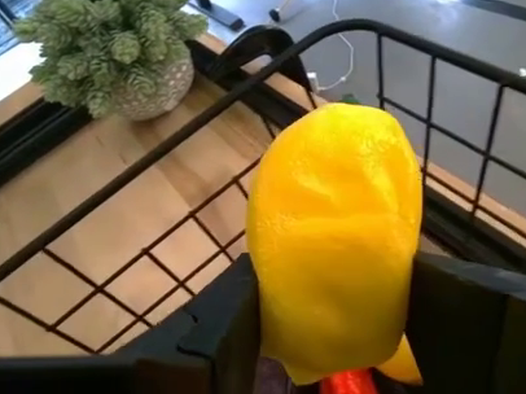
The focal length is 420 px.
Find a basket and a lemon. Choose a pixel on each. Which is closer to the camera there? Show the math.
Basket: at (472, 230), depth ≈ 22.8 cm
Lemon: at (334, 208), depth ≈ 9.0 cm
Comparison: 9.0 < 22.8
Answer: lemon
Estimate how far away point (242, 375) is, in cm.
7.7
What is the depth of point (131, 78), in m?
0.333
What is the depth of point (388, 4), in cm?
193.4
